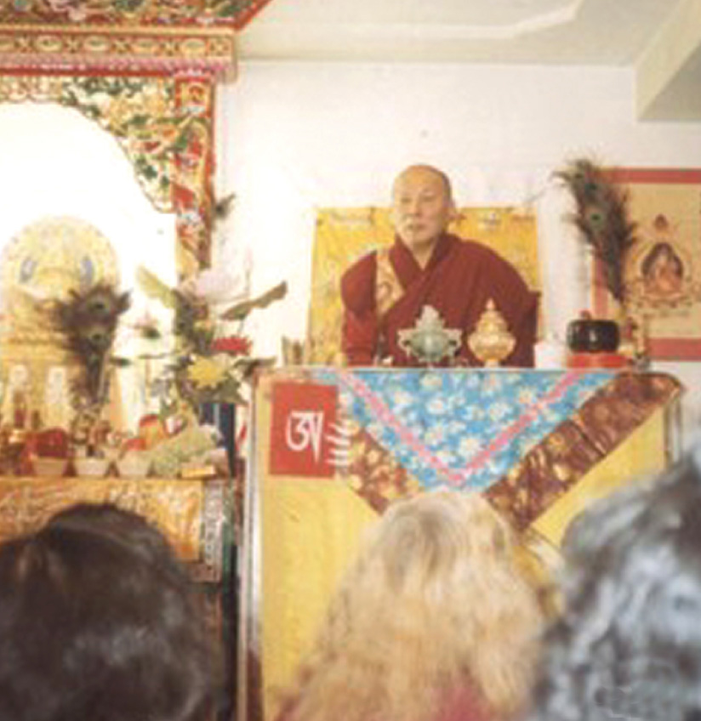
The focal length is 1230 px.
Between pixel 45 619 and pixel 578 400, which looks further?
pixel 578 400

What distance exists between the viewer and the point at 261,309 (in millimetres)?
5008

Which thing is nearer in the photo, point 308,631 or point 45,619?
point 45,619

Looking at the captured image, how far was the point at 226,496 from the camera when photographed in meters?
3.93

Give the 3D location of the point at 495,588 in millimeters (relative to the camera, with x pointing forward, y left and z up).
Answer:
(3477, -409, -645)

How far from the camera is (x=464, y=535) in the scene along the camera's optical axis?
3.78 meters

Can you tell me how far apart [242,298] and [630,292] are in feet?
5.32

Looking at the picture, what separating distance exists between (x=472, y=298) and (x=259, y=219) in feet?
3.12

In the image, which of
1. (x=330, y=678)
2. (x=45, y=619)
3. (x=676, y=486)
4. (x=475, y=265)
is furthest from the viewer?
(x=475, y=265)

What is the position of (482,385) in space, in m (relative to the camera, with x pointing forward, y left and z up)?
(3.78, -0.41, -0.08)

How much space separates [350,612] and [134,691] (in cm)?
258

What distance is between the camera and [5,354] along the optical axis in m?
4.90

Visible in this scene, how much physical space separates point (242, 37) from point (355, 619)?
8.34 feet

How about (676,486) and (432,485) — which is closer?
(676,486)

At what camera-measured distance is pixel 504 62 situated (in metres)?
5.22

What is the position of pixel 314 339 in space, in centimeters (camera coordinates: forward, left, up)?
(501, 15, 8)

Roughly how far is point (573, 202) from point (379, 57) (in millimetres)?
1021

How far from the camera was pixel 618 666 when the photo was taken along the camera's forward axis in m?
0.59

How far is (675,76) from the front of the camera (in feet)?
15.3

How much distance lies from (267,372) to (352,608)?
0.78 metres

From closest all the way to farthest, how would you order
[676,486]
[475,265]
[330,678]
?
[676,486] < [330,678] < [475,265]

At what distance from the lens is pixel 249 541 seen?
148 inches

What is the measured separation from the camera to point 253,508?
377cm
